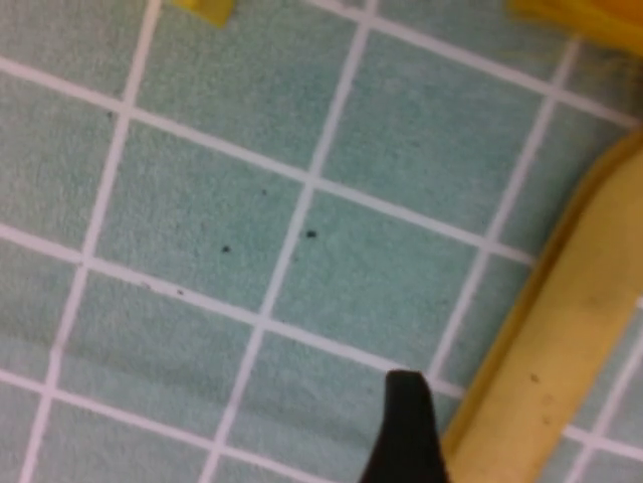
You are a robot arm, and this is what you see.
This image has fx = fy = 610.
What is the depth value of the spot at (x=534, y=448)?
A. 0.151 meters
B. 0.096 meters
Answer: A
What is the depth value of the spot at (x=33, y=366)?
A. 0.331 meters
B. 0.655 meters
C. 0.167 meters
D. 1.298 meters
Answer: C
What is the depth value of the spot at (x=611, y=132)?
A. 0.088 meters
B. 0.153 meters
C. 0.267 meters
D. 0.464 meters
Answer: B
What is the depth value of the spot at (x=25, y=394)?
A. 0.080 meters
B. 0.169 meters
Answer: B
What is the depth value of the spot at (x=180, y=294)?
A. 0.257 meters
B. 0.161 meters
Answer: B
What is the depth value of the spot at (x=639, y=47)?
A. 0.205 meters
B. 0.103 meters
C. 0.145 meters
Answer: C
